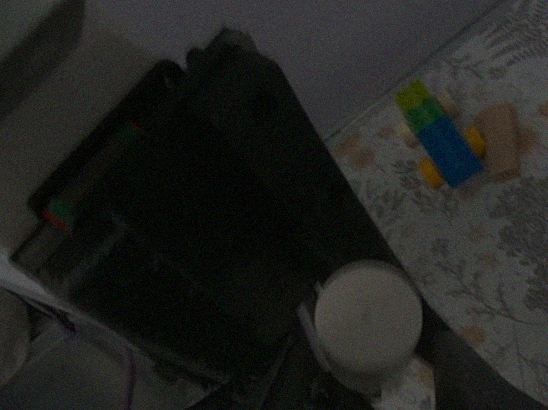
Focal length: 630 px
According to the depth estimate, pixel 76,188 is 153 mm from the camera.
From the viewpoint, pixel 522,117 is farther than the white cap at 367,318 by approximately 423 mm.
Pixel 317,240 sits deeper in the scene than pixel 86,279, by 30 mm.
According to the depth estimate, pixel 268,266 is 191 mm from the camera.
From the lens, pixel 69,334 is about 808 mm away.
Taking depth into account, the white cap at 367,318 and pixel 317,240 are 41 mm apart.
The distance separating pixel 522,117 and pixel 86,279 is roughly 501 mm.
